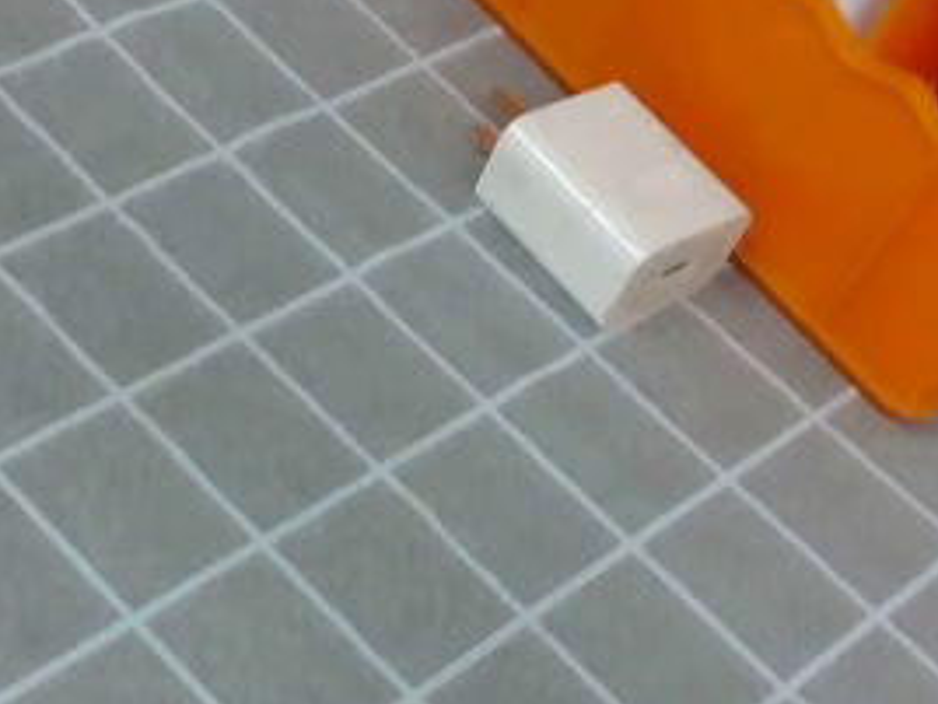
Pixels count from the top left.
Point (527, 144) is 0.022 m above the table.
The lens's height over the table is 0.350 m.
